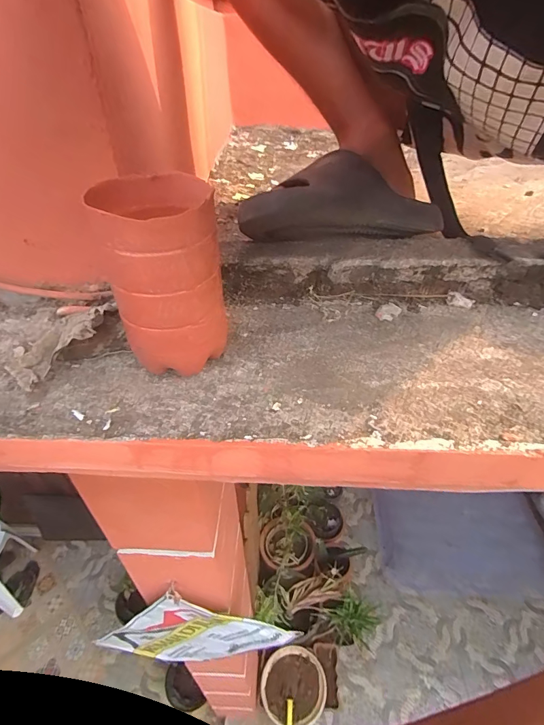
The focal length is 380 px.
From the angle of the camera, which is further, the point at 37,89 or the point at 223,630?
the point at 223,630

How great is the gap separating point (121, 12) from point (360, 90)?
254 mm

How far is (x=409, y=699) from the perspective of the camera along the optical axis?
2028 millimetres

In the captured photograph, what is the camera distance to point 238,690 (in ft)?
5.343

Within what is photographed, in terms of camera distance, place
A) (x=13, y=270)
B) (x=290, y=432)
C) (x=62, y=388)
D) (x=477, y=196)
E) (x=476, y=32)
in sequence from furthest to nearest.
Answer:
1. (x=477, y=196)
2. (x=13, y=270)
3. (x=62, y=388)
4. (x=290, y=432)
5. (x=476, y=32)

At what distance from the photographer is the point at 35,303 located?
394mm

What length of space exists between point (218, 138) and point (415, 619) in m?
2.775

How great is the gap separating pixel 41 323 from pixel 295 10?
0.421m

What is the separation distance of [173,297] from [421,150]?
366mm

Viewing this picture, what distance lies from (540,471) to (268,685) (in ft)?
7.759

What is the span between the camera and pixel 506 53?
170 mm

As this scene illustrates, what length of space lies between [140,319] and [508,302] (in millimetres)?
378

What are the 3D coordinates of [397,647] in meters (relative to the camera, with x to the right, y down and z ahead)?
(0.741, 1.684, 2.250)

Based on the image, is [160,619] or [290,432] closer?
[290,432]

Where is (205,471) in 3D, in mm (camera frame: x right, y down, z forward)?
(-52, 84, 293)

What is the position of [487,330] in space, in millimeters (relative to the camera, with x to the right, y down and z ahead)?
(216, -32, 382)

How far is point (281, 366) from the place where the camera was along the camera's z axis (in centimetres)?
34.4

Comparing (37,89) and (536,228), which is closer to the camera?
(37,89)

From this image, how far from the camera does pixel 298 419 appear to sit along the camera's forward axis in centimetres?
29.9

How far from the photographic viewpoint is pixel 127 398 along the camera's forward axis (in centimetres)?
31.6

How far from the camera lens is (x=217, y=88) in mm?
943

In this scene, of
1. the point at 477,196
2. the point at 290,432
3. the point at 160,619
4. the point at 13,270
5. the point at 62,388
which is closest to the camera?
the point at 290,432

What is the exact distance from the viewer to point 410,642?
7.427 ft
